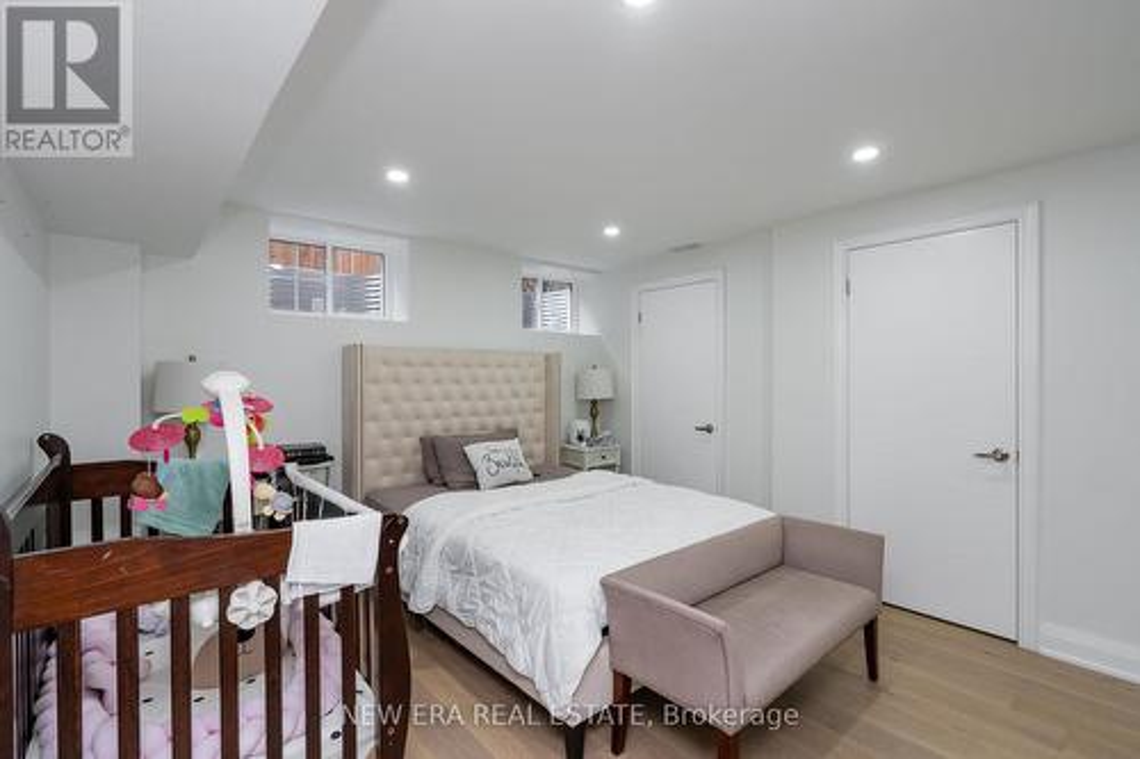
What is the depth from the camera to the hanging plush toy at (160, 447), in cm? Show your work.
Edges: (158, 419), (158, 508)
Actual span parallel to the image plane ≈ 22.5 cm
Apparent span = 508 - 419 = 89 px
Focal length ≈ 530 px
Distance = focal length * actual span / apparent span = 530 * 22.5 / 89 = 134.0 cm
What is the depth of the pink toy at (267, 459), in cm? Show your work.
Edges: (249, 459), (285, 459)
Actual span parallel to the image plane ≈ 9.4 cm
Apparent span = 285 - 249 = 36 px
Distance = focal length * actual span / apparent span = 530 * 9.4 / 36 = 138.4 cm
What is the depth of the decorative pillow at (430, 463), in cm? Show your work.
Edges: (426, 435), (434, 485)
Actual span parallel to the image plane ≈ 34.2 cm
Apparent span = sqrt((434 - 426)^2 + (485 - 435)^2) = 51 px
Distance = focal length * actual span / apparent span = 530 * 34.2 / 51 = 355.4 cm
